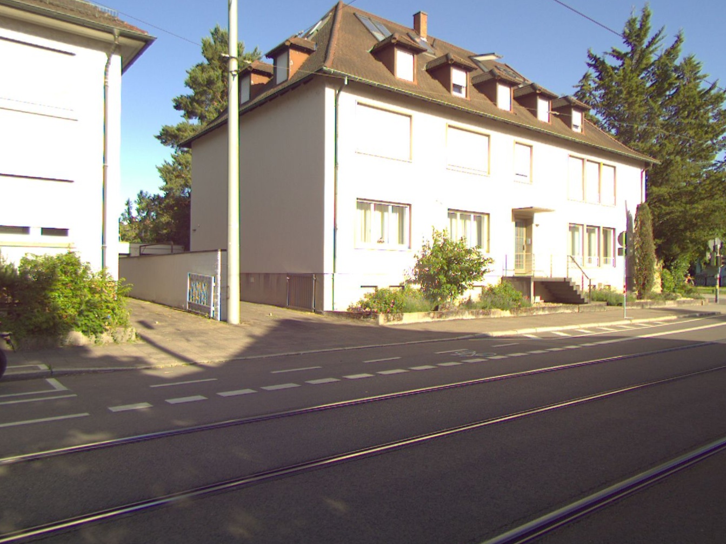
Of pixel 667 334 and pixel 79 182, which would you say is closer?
pixel 79 182

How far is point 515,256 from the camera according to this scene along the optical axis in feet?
80.2

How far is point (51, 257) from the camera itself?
33.1ft

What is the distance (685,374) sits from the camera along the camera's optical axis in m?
8.50

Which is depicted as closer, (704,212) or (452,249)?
(452,249)

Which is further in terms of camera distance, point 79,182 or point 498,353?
point 79,182

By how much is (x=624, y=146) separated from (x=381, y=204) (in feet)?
61.7

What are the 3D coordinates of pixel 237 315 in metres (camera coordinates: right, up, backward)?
(-3.64, -1.19, -15.02)

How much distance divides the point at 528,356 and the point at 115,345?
7.95m

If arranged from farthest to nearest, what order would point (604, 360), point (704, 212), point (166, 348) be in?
1. point (704, 212)
2. point (166, 348)
3. point (604, 360)

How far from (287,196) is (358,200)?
2458mm

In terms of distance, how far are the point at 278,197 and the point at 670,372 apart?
13.5 metres

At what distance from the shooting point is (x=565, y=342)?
12536 millimetres

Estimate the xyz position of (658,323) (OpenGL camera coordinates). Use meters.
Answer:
(9.21, -1.55, -17.89)

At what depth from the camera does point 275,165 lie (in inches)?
749

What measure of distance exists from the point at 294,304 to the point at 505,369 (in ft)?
34.4

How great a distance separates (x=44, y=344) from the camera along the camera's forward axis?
9863 mm

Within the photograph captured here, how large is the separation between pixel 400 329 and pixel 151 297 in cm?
957

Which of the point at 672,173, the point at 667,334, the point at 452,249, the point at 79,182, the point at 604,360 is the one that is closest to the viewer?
the point at 604,360

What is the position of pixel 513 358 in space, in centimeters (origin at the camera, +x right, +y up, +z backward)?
(264, -148, -981)

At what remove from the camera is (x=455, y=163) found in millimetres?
21408

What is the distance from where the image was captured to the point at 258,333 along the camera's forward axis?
12.6m

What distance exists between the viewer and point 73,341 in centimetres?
1036
